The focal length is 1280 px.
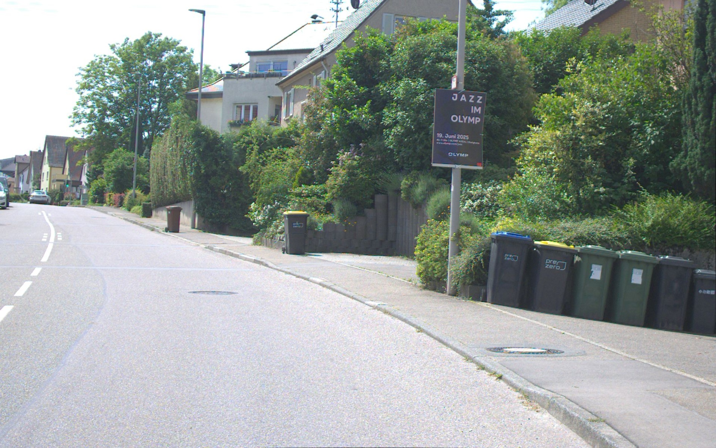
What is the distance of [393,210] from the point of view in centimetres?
3387

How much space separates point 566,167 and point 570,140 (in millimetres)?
640

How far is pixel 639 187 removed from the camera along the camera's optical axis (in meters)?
20.8

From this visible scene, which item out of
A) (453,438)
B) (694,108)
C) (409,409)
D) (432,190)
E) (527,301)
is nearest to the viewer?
(453,438)

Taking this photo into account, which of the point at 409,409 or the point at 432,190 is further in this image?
the point at 432,190

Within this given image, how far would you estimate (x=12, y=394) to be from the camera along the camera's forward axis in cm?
1044

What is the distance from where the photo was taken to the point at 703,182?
19.8m

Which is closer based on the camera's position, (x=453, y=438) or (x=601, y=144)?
(x=453, y=438)

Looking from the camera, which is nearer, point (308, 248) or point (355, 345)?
point (355, 345)

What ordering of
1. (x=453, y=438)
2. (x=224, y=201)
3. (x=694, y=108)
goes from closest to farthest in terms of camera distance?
(x=453, y=438), (x=694, y=108), (x=224, y=201)

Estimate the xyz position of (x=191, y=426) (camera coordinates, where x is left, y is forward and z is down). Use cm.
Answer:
(116, 899, 145)

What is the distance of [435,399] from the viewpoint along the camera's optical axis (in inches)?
408

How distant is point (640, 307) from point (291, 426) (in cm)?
1057

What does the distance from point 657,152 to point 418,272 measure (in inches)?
274

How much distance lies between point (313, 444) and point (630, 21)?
36.9 m

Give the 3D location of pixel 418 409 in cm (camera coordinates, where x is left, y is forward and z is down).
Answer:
(-49, 987, 145)

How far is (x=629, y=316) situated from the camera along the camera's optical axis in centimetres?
1856

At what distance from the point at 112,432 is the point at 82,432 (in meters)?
0.21

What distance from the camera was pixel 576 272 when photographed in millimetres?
18760

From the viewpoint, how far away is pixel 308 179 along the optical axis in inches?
1423

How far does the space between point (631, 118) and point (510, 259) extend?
12.8 ft

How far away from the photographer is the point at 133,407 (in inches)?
385

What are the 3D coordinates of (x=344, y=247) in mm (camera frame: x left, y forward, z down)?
(290, 33480, 721)
